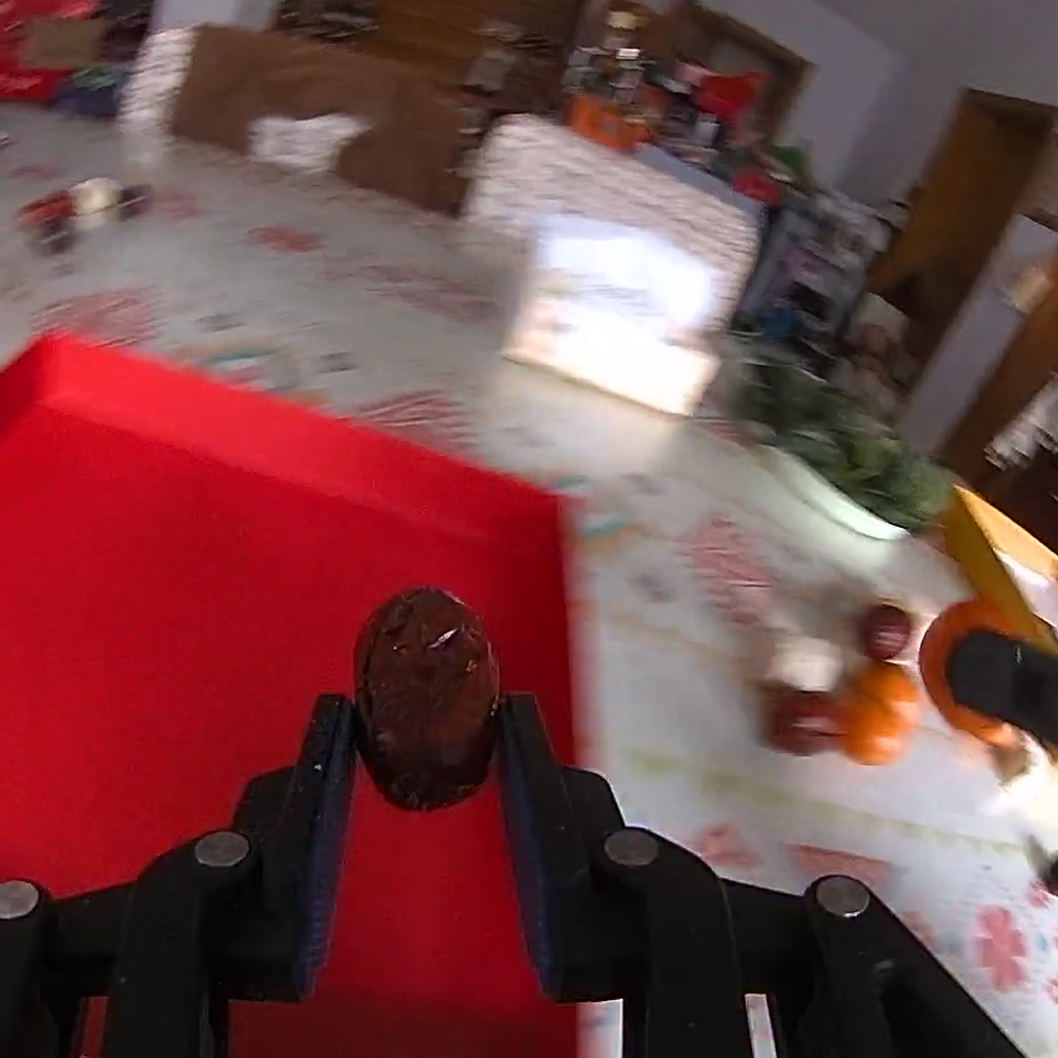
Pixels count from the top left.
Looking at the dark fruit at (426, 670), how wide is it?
2.5 cm
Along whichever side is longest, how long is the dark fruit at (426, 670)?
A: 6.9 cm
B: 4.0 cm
B
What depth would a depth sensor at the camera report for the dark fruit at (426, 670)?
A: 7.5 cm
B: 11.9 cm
B
